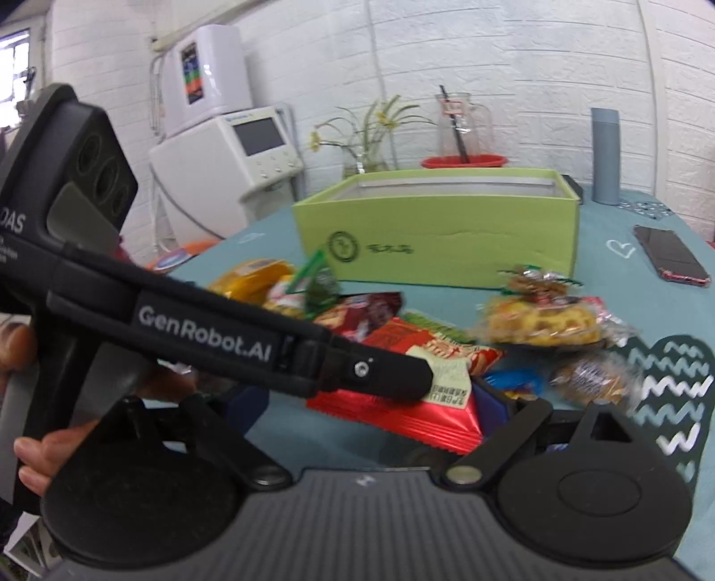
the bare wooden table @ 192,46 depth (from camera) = Not visible.
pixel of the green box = 446,233
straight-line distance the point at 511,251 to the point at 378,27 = 730 mm.
